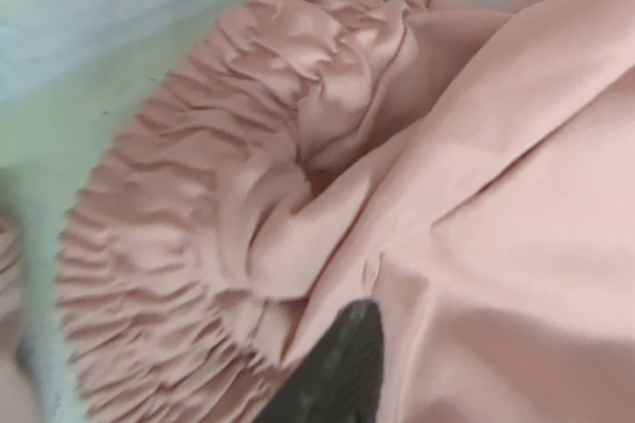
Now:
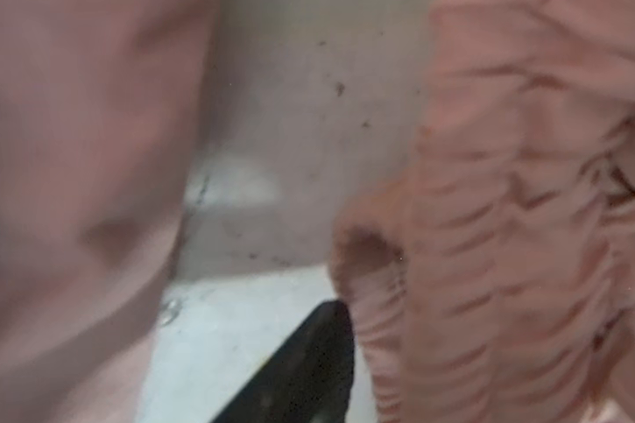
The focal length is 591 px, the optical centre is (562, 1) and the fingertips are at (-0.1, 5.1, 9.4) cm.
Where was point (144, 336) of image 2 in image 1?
out of view
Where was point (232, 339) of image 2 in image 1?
out of view
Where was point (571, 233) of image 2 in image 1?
[212, 391]
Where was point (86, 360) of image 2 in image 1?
out of view
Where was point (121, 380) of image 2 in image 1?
out of view
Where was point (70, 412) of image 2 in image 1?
out of view
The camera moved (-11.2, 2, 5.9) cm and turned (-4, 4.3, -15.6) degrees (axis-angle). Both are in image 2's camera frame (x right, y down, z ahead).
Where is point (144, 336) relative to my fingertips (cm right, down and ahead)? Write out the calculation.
In image 1: out of view, so can't triangulate
Estimated depth ~ 9.4 cm
Right of the camera ~ -6.6 cm
Down from the camera ~ 5.0 cm
Offset = (right, down, depth) - fingertips = (-6.6, 5.0, 9.4) - (-0.1, 5.1, 9.4) = (-6.5, -0.1, 0.0) cm
Is that point where the fingertips would close? no
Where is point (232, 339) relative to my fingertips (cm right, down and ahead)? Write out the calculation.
In image 1: out of view, so can't triangulate
Estimated depth ~ 10.4 cm
Right of the camera ~ -5.8 cm
Down from the camera ~ 5.6 cm
Offset = (right, down, depth) - fingertips = (-5.8, 5.6, 10.4) - (-0.1, 5.1, 9.4) = (-5.7, 0.5, 1.0) cm
Is that point where the fingertips would close? no
